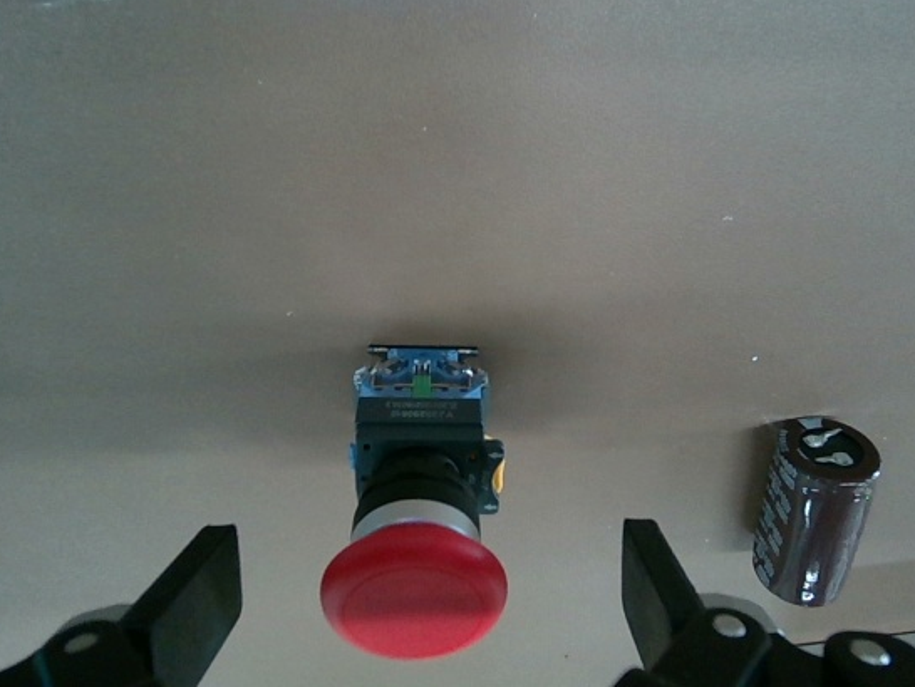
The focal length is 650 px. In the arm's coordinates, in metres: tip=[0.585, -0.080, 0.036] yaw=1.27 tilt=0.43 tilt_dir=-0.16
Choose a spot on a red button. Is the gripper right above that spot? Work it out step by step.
Red button: pixel (414, 599)
Where the gripper would land: (435, 537)
Error right in the image ≈ -0.004 m
Error up in the image ≈ 0.016 m, after correcting for the viewing angle (in raw pixels, the point is below the landing spot)
Image right, in the arm's axes = (cos(yaw), sin(yaw)) = (cos(1.27), sin(1.27)) = (0.296, 0.955)
Image up, in the arm's axes = (-sin(yaw), cos(yaw)) = (-0.955, 0.296)
Move = error right × image right + error up × image up = -0.004 × (0.296, 0.955) + 0.016 × (-0.955, 0.296) = (-0.016, 0.001) m
New position = tip + move = (0.585, -0.080) + (-0.016, 0.001) = (0.569, -0.079) m
Length of the move = √((-0.016)² + 0.001²) = 0.016 m
Lined up (within 0.02 m)? 0.016 < 0.02, so yes
